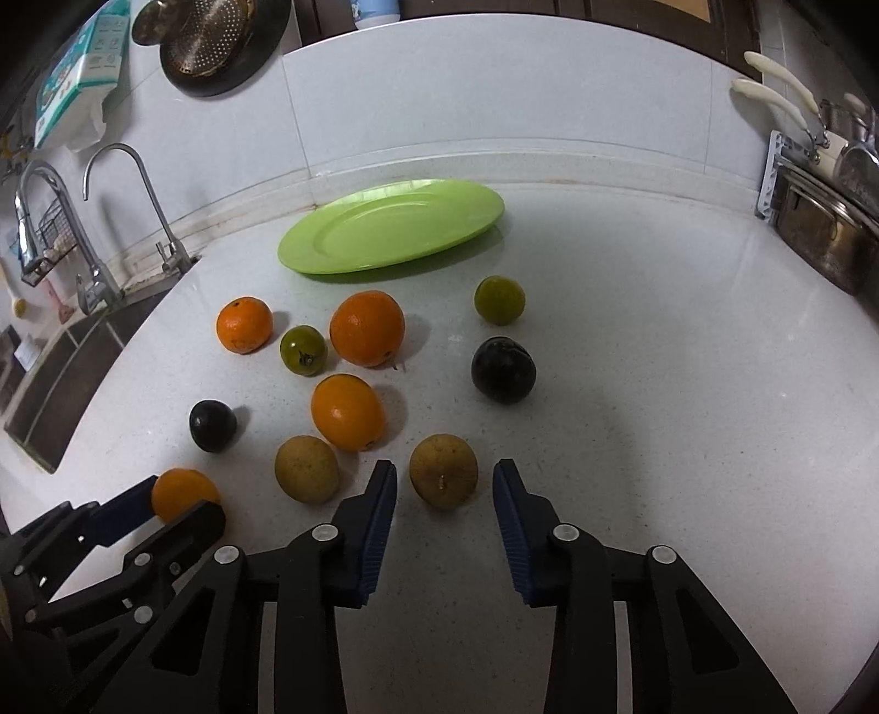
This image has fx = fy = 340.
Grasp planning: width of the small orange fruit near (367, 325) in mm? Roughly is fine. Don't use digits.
thirty-eight millimetres
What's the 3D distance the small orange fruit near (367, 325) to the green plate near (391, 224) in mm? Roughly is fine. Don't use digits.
one hundred ninety-seven millimetres
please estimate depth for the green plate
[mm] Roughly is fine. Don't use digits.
three hundred nine millimetres
